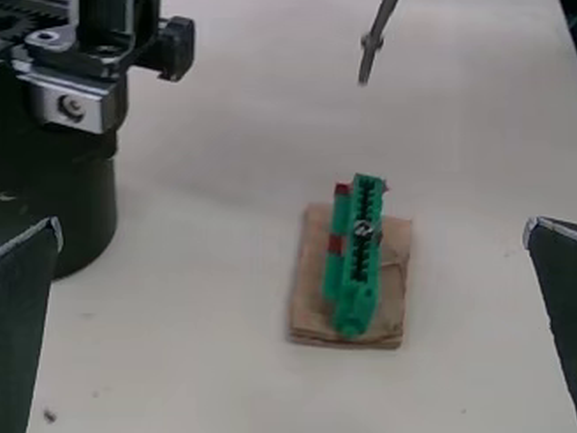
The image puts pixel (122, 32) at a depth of thirteen centimetres.
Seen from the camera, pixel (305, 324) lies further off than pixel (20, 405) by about eight centimetres.
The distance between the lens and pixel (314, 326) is seventeen centimetres.
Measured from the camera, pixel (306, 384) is fifteen centimetres away.
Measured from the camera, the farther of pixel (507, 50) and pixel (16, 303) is pixel (507, 50).
